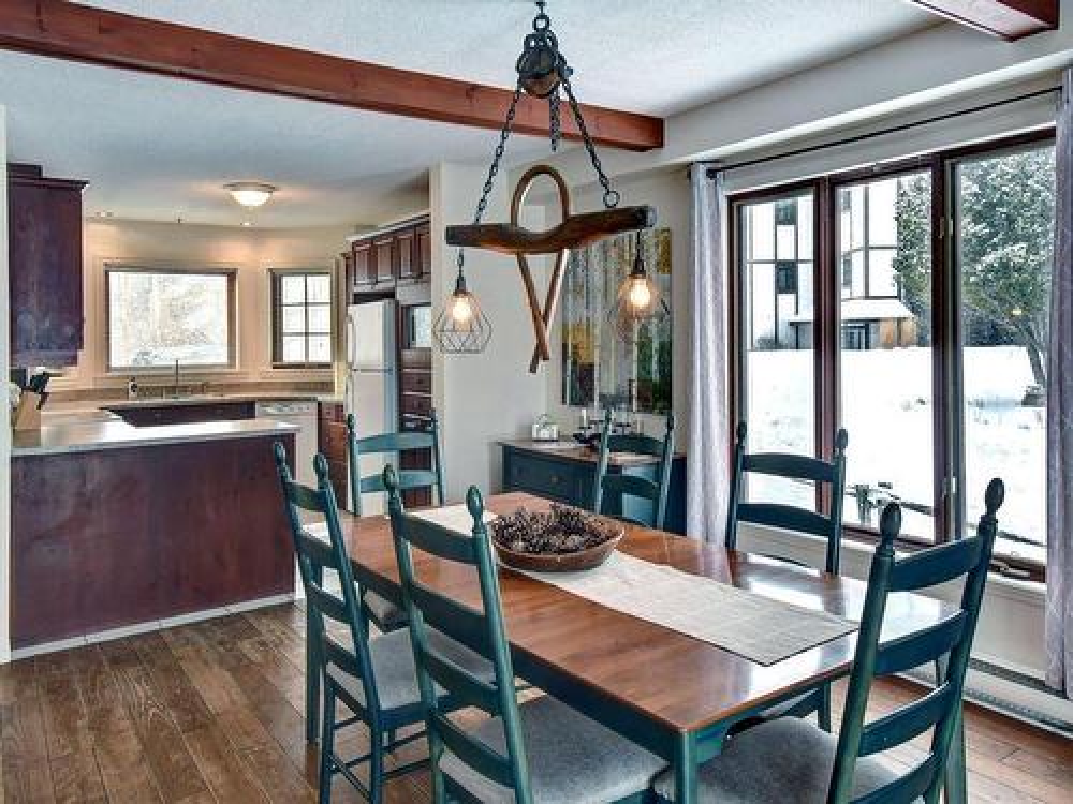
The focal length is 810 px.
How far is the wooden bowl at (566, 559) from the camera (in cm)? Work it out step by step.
Edges: (496, 552), (621, 538)
Actual size: about 34.6 cm
Size in the image = sqrt((621 - 496)^2 + (552 - 538)^2) = 126 px
Depth = focal length * actual size / size in the image = 810 * 34.6 / 126 = 222.4 cm
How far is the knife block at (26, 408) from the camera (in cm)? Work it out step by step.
Edges: (26, 390), (26, 430)
Actual size: about 23.3 cm
Size in the image = 430 - 390 = 40 px
Depth = focal length * actual size / size in the image = 810 * 23.3 / 40 = 471.8 cm
